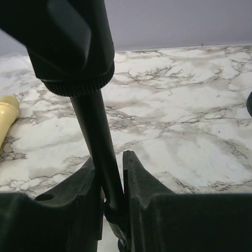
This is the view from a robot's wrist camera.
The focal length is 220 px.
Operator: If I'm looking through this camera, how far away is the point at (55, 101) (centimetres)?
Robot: It's about 46.8 centimetres away.
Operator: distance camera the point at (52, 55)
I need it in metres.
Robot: Around 0.051 metres.
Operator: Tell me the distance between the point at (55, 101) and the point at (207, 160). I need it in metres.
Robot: It comes to 0.328 metres.
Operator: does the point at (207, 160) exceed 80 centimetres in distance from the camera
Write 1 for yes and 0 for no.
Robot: 0
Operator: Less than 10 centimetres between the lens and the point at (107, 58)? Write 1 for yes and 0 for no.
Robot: 1
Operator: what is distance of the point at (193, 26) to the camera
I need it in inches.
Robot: About 19.4 inches from the camera.
